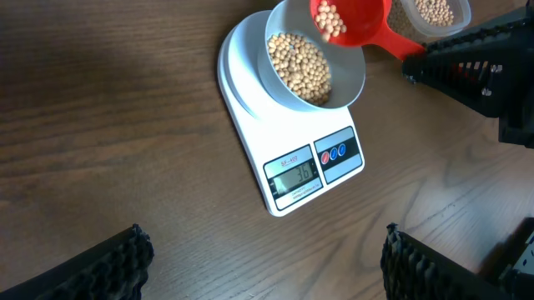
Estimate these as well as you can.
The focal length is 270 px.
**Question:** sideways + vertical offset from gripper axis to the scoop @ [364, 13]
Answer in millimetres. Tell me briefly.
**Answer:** Shift 80 mm to the right and 76 mm up.

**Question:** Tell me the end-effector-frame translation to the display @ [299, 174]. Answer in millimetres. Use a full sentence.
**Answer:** The gripper should go 35 mm to the right, 91 mm down and 197 mm forward.

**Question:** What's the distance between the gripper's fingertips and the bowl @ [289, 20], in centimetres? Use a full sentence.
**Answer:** Right now, the bowl @ [289, 20] is 26.8 cm from the gripper tips.

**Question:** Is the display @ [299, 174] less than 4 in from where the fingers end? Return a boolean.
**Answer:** False

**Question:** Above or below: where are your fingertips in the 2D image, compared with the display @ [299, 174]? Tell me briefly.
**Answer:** The fingertips appear below the display @ [299, 174] in the 2D image.

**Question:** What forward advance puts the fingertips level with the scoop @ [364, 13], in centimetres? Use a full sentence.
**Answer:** To be level with the scoop @ [364, 13], the gripper must still advance 18.1 cm.

